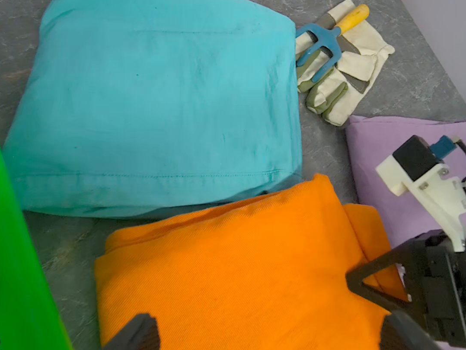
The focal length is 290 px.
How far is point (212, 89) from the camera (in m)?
0.316
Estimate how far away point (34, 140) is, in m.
0.240
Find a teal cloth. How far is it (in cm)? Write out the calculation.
Location: (156, 126)
Opposite edges: (32, 71), (300, 140)
Apparent size = √((300 - 32)² + (140 - 71)²) = 277 px
Physical size ≈ 26.8 cm
Depth = focal length × physical size / apparent size = 290 × 26.8 / 277 = 28.1 cm
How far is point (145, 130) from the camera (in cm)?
27.8
